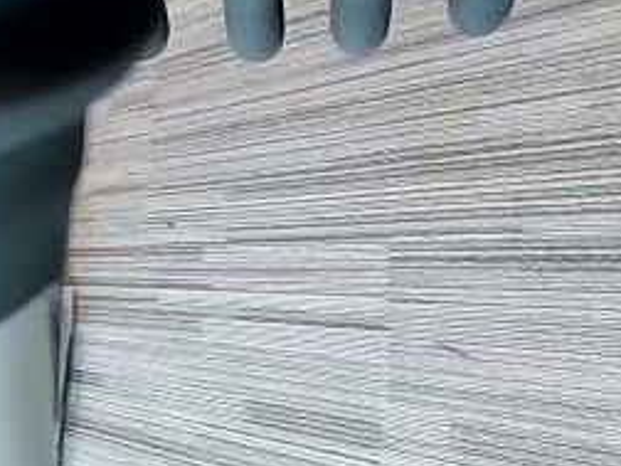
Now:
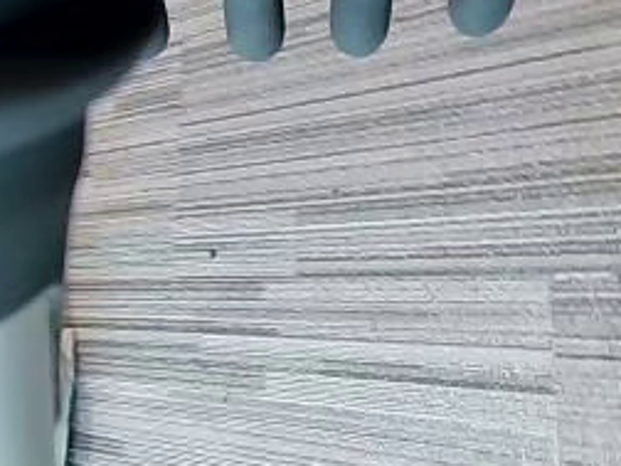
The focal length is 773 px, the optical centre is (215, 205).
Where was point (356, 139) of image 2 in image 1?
[271, 132]
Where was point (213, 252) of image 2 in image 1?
[171, 224]
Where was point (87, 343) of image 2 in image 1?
[83, 298]
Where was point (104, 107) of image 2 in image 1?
[103, 105]
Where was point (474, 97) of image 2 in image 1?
[349, 99]
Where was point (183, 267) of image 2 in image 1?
[151, 236]
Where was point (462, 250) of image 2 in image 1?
[334, 219]
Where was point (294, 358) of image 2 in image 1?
[222, 307]
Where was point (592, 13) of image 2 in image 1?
[427, 34]
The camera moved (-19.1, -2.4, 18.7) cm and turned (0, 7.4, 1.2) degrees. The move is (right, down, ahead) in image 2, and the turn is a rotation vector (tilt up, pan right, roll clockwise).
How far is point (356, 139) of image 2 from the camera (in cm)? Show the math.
In image 1: (271, 132)
Lens distortion: small
Without the rotation = (271, 132) rotated by (0, -7.4, -1.2) degrees = (169, 132)
Shift in x = 169 − 356 = -187 px
Pixels from centre = 169 − 215 = -46 px
Depth = (focal length × move right − pixels from centre × move ahead) ÷ shift = (773 × (-19.1) − (-46) × 18.7) ÷ (-187) = (-14764.3 − (-860.2)) ÷ (-187) = -13904.1 ÷ (-187) = 74.4 cm
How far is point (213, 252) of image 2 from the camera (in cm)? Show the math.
In image 1: (171, 224)
Lens distortion: small
Without the rotation = (171, 224) rotated by (0, -7.4, -1.2) degrees = (70, 226)
Shift in x = 70 − 213 = -143 px
Pixels from centre = 70 − 215 = -145 px
Depth = (focal length × move right − pixels from centre × move ahead) ÷ shift = (773 × (-19.1) − (-145) × 18.7) ÷ (-143) = (-14764.3 − (-2711.5)) ÷ (-143) = -12052.8 ÷ (-143) = 84.3 cm
